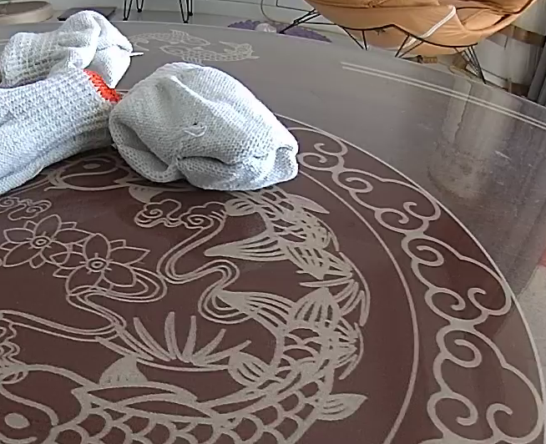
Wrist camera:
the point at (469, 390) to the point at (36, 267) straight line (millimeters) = 158
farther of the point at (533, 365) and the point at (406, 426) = point at (533, 365)
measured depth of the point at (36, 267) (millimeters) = 171
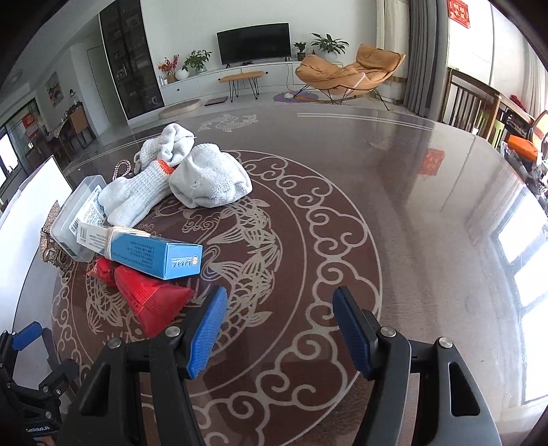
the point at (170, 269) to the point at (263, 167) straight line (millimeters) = 157
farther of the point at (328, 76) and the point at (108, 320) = point at (328, 76)
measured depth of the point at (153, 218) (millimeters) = 193
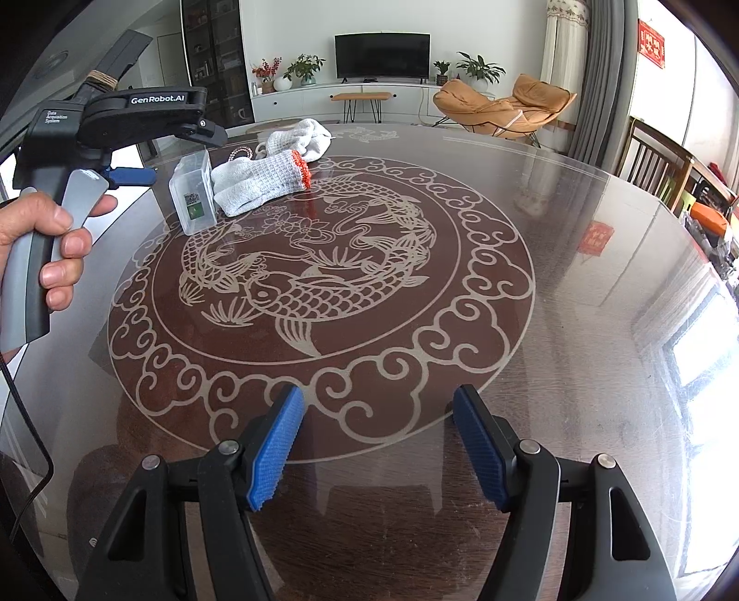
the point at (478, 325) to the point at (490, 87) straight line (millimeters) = 2826
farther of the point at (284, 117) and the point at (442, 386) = point at (284, 117)
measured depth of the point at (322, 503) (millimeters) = 96
